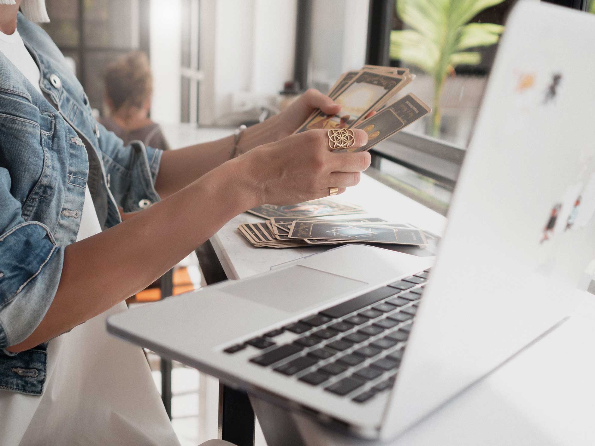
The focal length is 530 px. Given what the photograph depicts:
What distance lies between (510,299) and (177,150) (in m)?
0.97

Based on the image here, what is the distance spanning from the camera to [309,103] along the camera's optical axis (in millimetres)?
1096

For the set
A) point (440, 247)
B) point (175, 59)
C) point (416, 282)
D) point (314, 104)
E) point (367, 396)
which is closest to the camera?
point (440, 247)

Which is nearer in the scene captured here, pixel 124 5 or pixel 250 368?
pixel 250 368

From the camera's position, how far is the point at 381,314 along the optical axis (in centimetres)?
50

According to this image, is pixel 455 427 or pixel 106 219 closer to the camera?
pixel 455 427

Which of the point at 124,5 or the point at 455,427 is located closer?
the point at 455,427

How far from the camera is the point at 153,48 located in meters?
4.45

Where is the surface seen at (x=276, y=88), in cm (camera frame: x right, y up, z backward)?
(-12, 75, -296)

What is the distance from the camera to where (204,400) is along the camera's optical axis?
2450 millimetres

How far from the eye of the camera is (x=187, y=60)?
399 cm

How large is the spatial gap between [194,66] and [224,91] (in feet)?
2.64

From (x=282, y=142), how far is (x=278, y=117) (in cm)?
49

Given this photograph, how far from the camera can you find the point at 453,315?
333mm

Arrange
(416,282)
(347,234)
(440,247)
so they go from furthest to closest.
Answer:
(347,234), (416,282), (440,247)

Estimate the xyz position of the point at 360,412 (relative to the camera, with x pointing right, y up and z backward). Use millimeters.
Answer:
(40, -121, -344)

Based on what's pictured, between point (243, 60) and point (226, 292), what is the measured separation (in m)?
2.57

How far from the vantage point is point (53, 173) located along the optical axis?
2.33ft

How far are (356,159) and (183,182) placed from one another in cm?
62

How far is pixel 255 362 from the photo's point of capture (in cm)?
40

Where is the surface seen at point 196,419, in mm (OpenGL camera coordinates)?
(-613, -1189, -3213)

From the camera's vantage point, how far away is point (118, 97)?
298cm

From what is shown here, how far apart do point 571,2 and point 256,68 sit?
6.57 ft
